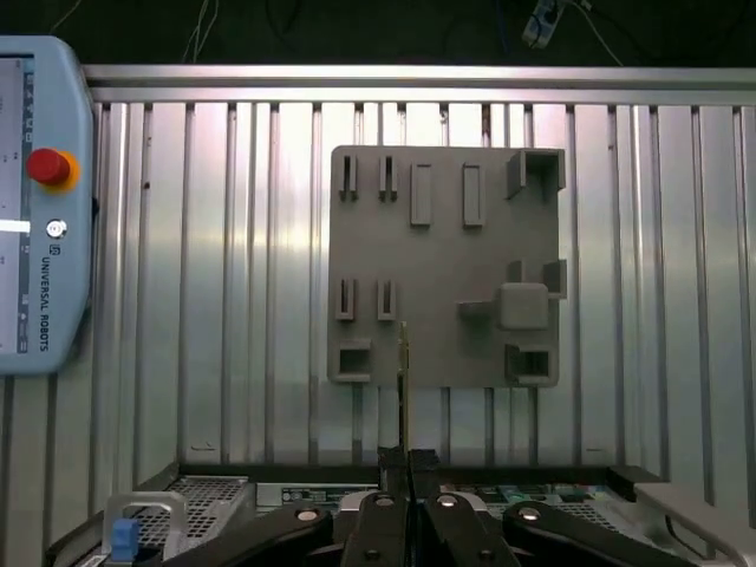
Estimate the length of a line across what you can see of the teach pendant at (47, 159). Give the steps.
Physical span ~ 29.4 cm
Endpoints: (47, 36), (47, 373)
Span in the image = 373 - 36 = 337 px
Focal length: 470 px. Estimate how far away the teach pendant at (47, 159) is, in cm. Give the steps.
Distance = focal length * physical span / span in the image = 470 * 29.4 / 337 = 41.0 cm
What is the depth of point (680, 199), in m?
0.434
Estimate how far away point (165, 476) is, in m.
0.388
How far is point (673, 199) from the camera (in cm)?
43.4
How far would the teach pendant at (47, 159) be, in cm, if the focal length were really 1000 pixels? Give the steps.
Distance = focal length * physical span / span in the image = 1000 * 29.4 / 337 = 87.2 cm
